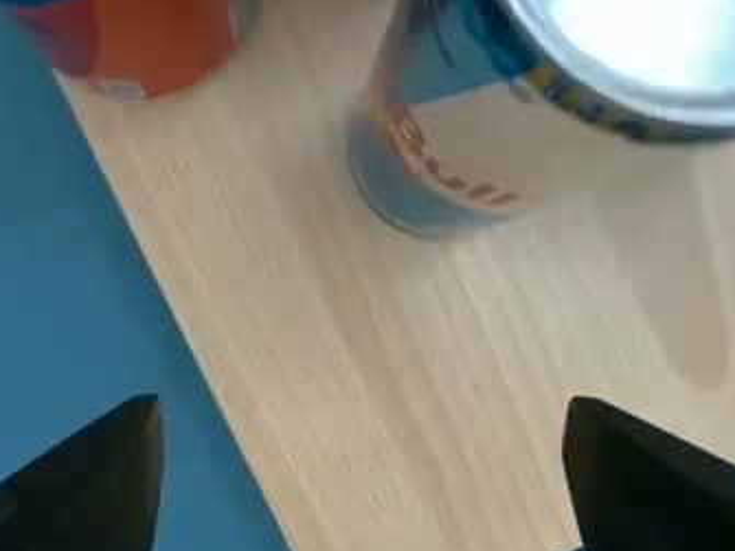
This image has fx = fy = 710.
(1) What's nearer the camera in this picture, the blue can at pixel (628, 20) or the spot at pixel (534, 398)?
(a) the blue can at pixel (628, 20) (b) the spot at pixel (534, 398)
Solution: a
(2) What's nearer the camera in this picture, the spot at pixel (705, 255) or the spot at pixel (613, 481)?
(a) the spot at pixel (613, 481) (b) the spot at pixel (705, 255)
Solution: a
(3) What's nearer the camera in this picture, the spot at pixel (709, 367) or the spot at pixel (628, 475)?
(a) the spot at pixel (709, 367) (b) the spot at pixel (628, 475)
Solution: b
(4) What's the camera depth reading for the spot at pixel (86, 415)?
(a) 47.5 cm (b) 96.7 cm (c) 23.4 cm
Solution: c
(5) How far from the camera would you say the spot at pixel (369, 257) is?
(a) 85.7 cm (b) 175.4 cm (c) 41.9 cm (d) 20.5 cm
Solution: d
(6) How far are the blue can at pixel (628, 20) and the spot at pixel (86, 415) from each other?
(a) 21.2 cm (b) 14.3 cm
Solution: a
